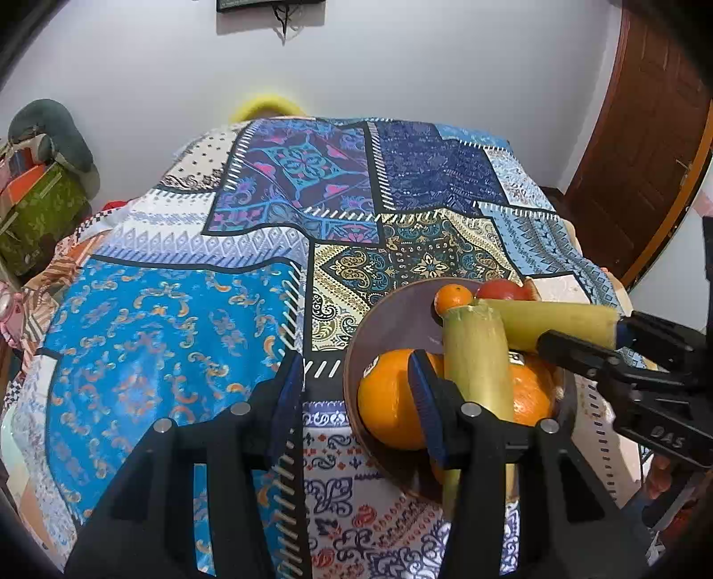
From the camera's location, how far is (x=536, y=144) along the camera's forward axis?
52.08 inches

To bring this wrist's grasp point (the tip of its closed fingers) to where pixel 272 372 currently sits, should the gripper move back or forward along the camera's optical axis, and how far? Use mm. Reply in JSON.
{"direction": "forward", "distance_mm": 40}

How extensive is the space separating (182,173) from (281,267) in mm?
214

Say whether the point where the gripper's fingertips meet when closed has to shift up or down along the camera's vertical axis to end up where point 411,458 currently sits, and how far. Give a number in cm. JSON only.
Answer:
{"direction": "down", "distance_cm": 7.3}

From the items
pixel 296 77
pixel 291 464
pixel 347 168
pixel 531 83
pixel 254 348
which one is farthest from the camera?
pixel 531 83

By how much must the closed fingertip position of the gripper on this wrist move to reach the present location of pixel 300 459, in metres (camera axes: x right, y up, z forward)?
(-0.035, -0.071, 0.011)

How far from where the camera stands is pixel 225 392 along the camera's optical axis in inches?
6.61

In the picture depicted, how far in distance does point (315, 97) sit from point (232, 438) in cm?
121.0

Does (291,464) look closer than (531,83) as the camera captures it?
Yes

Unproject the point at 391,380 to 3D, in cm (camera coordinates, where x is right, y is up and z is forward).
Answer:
(1.8, -5.0, 14.0)

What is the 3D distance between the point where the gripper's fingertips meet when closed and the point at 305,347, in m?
0.079

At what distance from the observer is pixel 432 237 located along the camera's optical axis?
11.44 inches

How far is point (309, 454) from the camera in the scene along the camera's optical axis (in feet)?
0.478

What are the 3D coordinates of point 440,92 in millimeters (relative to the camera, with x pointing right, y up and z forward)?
(388, 911, 1007)

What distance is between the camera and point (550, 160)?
4.743 ft

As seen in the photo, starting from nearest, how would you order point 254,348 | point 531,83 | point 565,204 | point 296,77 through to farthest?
1. point 254,348
2. point 296,77
3. point 531,83
4. point 565,204

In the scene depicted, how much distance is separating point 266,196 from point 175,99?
3.362 ft

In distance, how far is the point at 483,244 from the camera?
301 millimetres

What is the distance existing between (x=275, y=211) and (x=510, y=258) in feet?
0.909

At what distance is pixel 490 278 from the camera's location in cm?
27.0

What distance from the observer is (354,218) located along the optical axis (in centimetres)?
30.5

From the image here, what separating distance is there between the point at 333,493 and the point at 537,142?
1981 millimetres

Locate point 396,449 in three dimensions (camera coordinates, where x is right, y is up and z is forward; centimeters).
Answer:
(2.4, -10.1, 14.8)

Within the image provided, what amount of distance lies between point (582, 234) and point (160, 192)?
2.263 meters

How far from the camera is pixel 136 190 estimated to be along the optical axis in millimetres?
943

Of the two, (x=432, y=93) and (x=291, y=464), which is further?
(x=432, y=93)

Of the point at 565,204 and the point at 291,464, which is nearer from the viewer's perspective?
the point at 291,464
